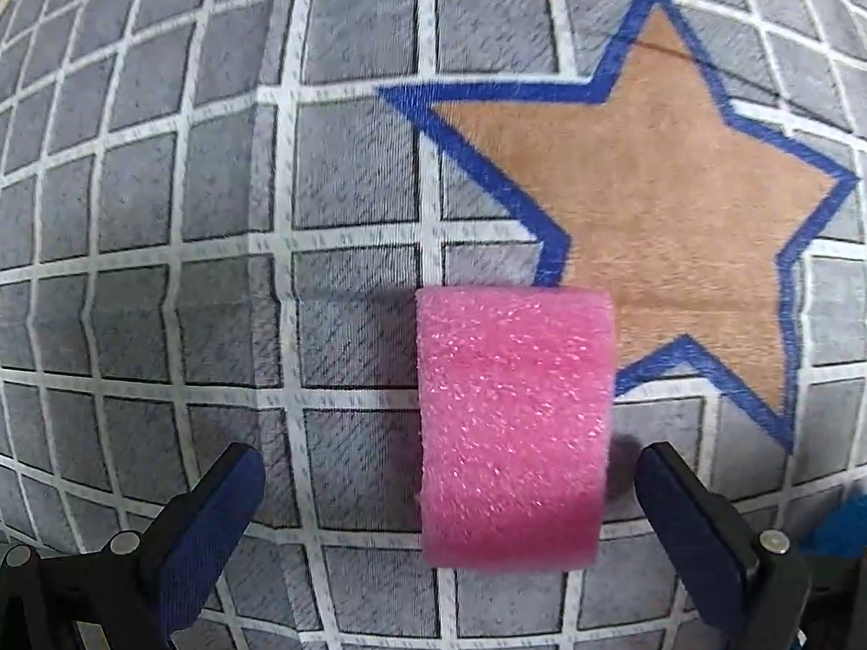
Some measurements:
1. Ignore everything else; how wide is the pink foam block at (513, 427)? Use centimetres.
4.9 centimetres
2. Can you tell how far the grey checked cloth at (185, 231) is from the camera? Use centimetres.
12.8 centimetres
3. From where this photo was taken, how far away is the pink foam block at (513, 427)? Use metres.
0.107 metres
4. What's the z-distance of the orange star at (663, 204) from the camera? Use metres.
0.123 metres
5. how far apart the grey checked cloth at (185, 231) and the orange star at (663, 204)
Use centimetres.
15.6 centimetres
